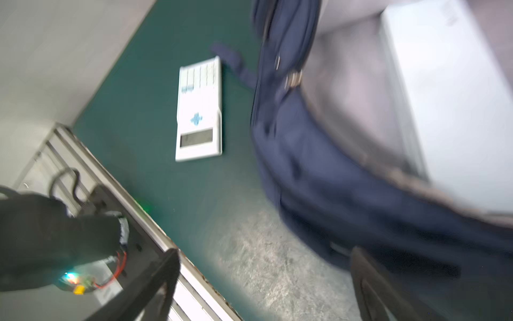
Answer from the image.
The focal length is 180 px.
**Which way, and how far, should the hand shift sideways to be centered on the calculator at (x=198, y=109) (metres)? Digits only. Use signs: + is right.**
-0.101

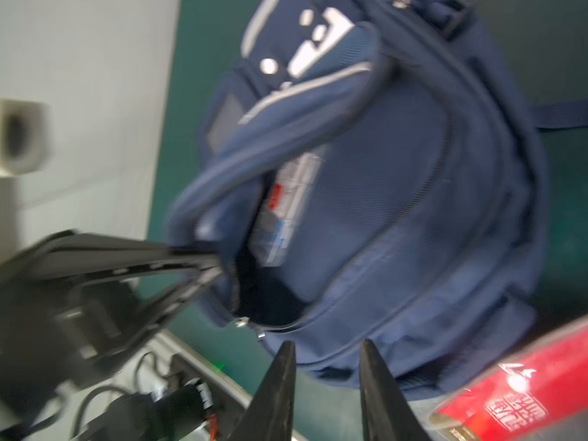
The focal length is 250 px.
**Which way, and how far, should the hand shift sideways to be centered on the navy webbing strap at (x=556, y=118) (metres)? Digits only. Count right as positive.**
+0.209

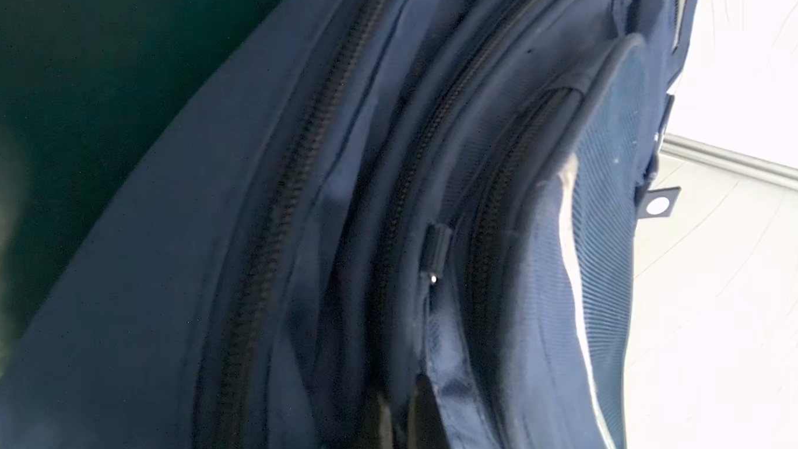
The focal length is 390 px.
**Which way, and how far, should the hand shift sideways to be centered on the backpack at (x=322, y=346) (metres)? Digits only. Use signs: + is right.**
-0.018

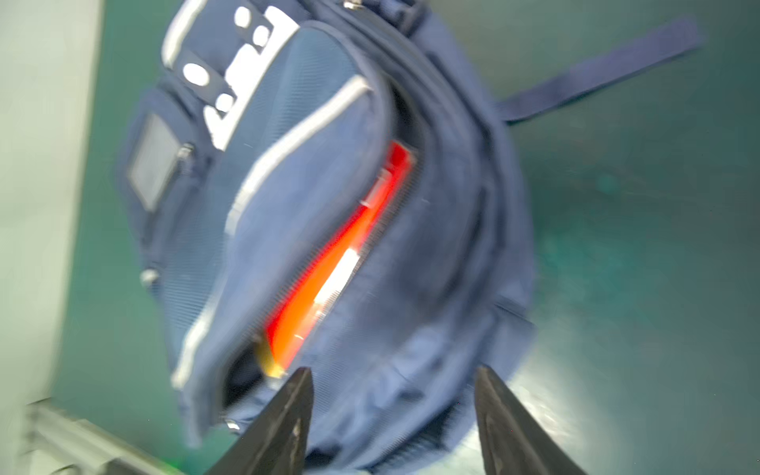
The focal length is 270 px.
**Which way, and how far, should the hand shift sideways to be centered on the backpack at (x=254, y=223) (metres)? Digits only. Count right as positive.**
-0.069

